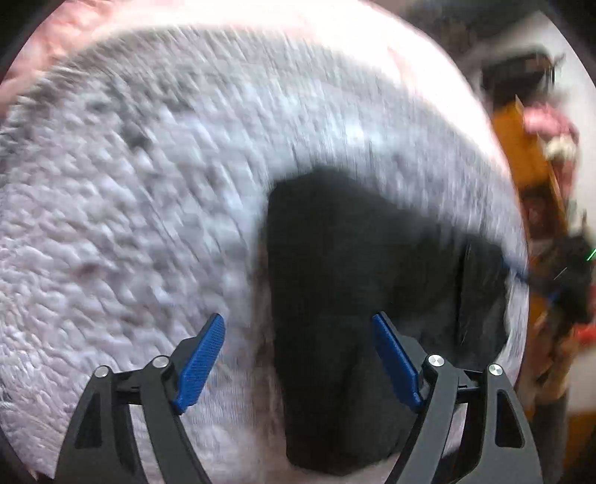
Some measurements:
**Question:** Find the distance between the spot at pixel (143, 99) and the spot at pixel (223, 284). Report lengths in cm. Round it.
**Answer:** 23 centimeters.

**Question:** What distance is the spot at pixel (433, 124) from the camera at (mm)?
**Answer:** 355 millimeters.

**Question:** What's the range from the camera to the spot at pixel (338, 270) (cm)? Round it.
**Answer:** 22 centimeters.

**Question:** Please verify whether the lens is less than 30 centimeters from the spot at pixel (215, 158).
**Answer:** Yes.

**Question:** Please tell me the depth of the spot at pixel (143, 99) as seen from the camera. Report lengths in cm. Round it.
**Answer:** 17 centimeters.

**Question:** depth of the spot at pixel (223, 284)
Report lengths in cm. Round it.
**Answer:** 18 centimeters.

